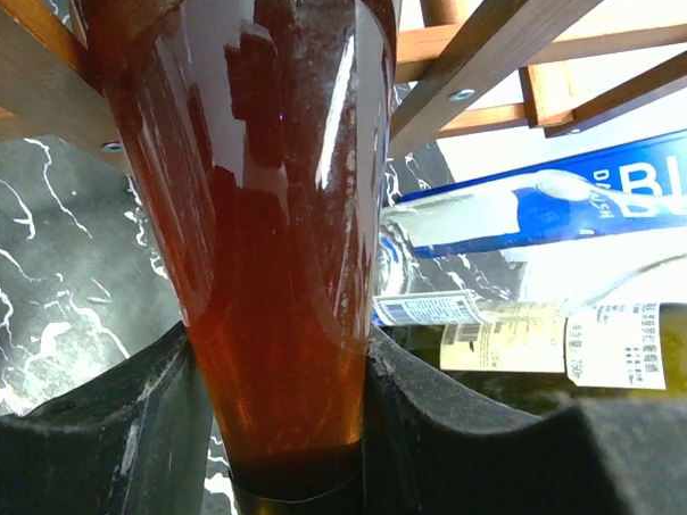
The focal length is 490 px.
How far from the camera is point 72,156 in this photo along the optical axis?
0.668 feet

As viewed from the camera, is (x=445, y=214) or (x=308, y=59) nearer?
(x=308, y=59)

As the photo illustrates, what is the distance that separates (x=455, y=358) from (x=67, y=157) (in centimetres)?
26.4

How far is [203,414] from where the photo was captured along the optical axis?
12.0 cm

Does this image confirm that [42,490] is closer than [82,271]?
Yes

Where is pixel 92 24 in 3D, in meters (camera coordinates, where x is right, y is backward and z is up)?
(-0.043, -0.079, 0.040)

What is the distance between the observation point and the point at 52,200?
19.4 centimetres

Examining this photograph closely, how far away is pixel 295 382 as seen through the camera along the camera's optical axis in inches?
3.72

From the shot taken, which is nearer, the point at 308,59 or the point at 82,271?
the point at 308,59

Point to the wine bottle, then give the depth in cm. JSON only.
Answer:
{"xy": [267, 206], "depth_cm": 8.2}

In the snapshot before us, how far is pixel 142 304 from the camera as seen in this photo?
223 mm

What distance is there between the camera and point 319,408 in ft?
0.323

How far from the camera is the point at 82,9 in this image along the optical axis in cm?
8.0

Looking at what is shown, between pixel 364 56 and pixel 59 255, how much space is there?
169mm

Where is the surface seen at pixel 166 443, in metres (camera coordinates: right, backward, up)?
(-0.032, -0.086, -0.034)

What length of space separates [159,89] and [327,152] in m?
0.029

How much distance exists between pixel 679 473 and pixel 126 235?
22.5 centimetres

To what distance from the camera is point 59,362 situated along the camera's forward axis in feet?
0.618
